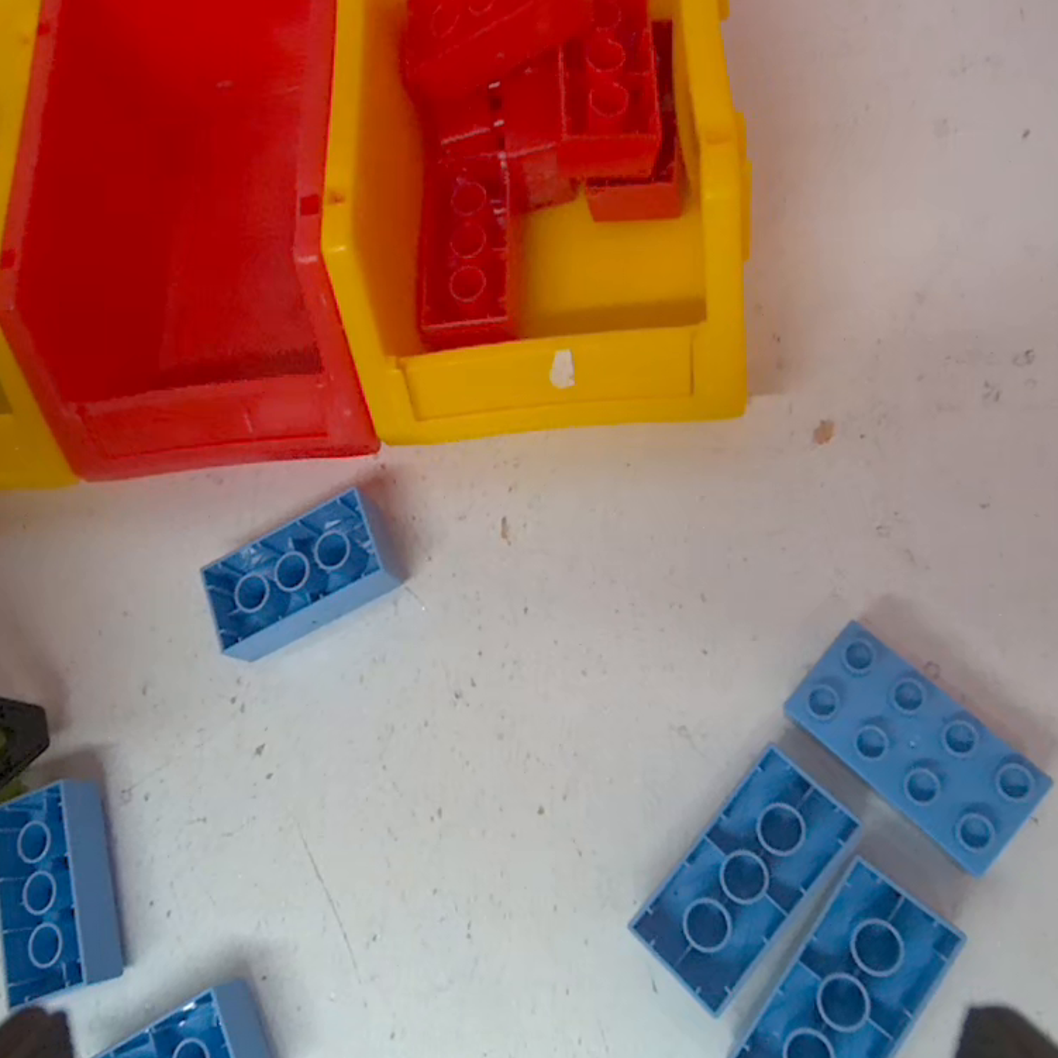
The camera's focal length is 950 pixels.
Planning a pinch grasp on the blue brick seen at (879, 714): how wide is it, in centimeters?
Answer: I'd estimate 3.2 centimeters.
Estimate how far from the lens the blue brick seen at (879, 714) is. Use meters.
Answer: 0.265 meters.
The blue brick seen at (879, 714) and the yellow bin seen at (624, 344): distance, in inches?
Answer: roughly 4.9 inches
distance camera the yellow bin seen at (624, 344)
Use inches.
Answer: Close to 11.3 inches.
